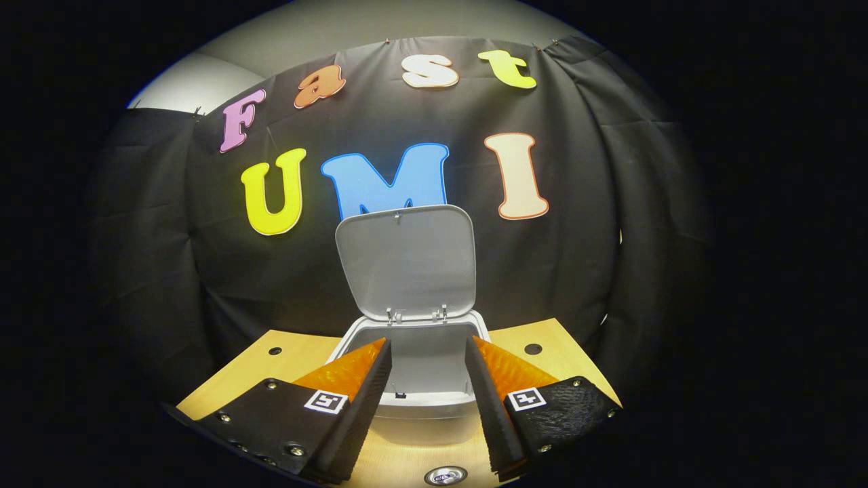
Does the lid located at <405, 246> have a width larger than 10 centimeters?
yes
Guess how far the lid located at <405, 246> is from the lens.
Estimated at 28.1 centimeters.
